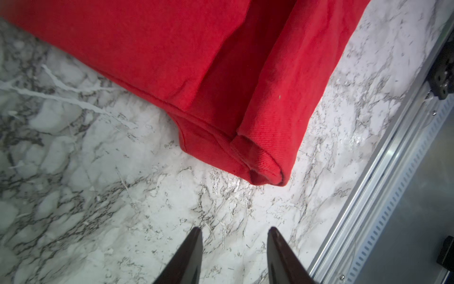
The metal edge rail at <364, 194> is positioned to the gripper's right.
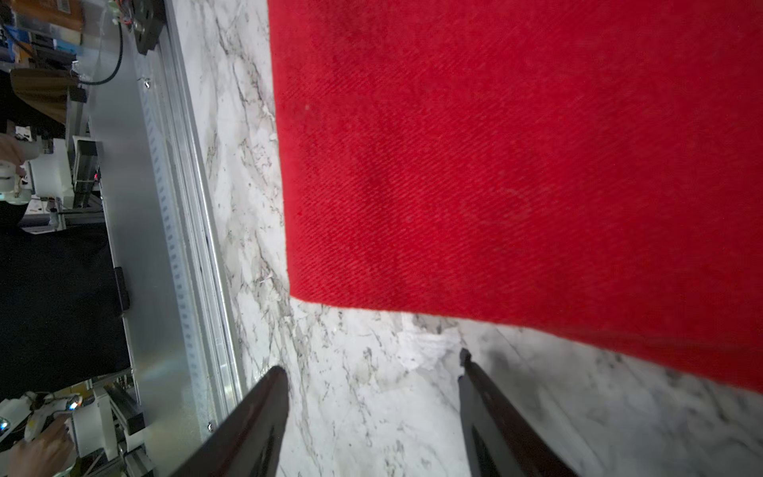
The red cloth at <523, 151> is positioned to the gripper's right.
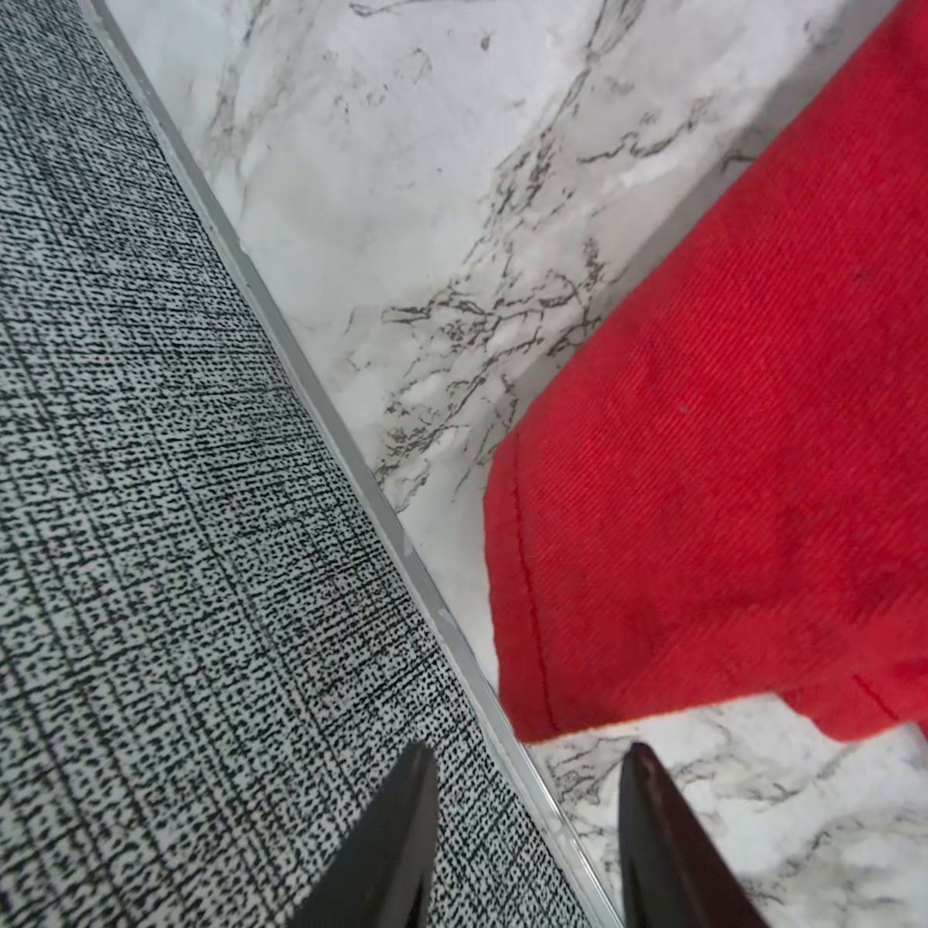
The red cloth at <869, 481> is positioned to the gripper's right.
